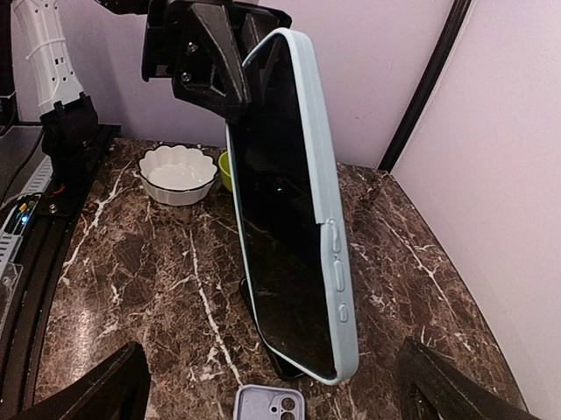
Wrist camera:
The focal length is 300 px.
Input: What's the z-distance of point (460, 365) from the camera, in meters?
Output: About 0.367 meters
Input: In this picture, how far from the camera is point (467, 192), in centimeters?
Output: About 56.6 centimeters
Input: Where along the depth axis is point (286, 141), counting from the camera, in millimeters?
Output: About 114 millimeters
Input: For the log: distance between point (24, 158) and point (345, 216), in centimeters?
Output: About 65.9 centimeters
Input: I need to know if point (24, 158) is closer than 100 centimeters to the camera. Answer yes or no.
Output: Yes
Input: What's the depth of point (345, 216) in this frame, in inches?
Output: About 22.8 inches
